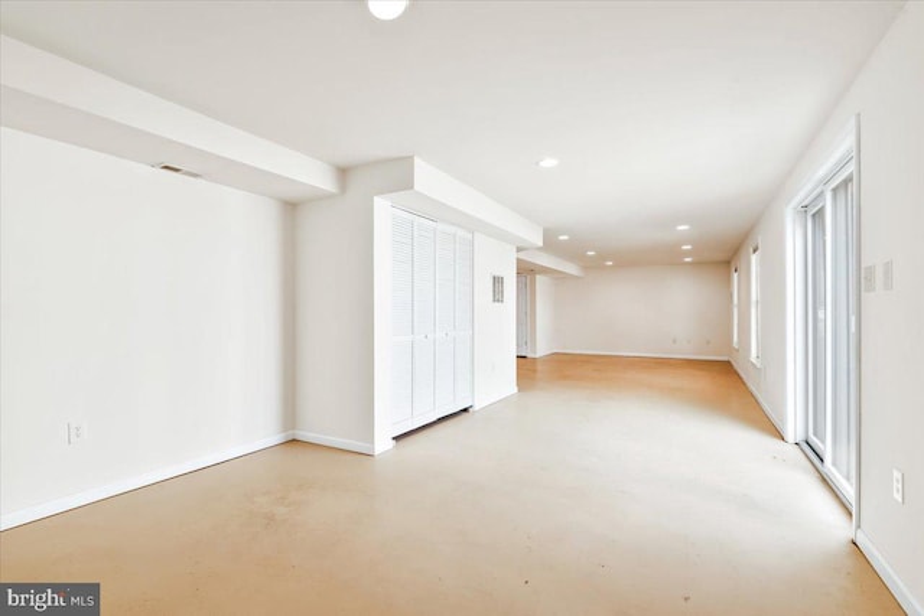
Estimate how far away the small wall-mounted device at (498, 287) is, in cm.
607.4
